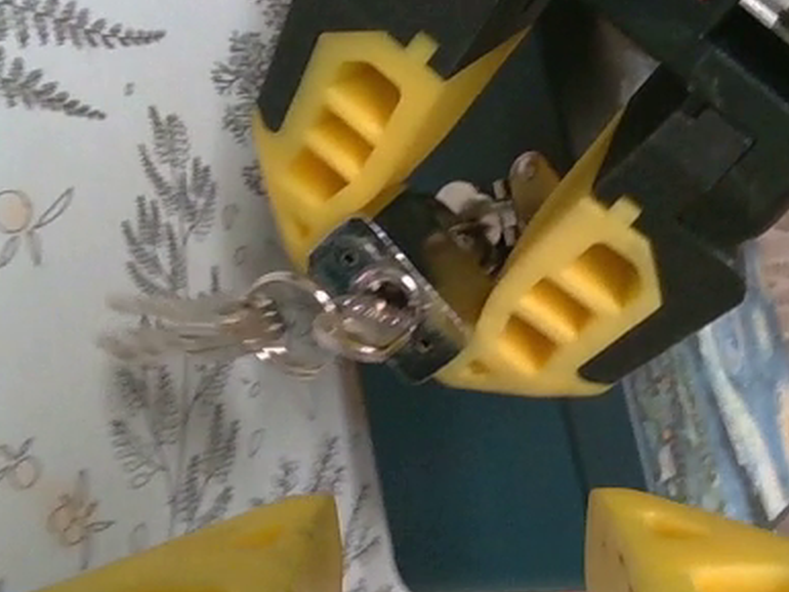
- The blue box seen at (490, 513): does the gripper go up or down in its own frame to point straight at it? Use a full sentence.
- In the gripper frame, pointing straight at the blue box seen at (490, 513) requires the gripper to move down.
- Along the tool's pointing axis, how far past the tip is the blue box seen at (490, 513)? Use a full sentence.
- The axial distance from the jaws to the blue box seen at (490, 513) is 2.8 inches.
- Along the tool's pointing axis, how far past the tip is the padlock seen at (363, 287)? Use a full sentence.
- The axial distance from the jaws to the padlock seen at (363, 287) is 2.0 inches.
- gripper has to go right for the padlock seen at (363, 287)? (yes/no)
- No
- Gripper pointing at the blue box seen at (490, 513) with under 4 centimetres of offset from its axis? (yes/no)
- No
